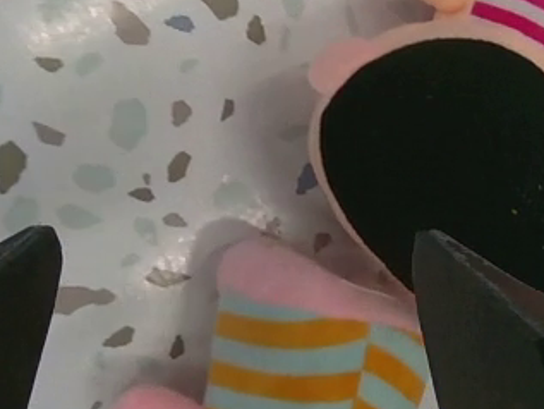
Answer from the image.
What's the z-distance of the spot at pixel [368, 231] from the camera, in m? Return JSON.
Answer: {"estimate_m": 0.242}
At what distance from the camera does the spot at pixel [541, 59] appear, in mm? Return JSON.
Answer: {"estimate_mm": 249}
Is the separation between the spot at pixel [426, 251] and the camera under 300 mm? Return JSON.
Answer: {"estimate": true}
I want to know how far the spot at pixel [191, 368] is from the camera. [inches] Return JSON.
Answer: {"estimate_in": 11.8}
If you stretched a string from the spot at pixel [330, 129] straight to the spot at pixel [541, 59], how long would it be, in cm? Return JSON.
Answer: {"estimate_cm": 8.9}
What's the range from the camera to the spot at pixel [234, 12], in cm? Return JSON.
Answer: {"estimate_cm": 28.3}
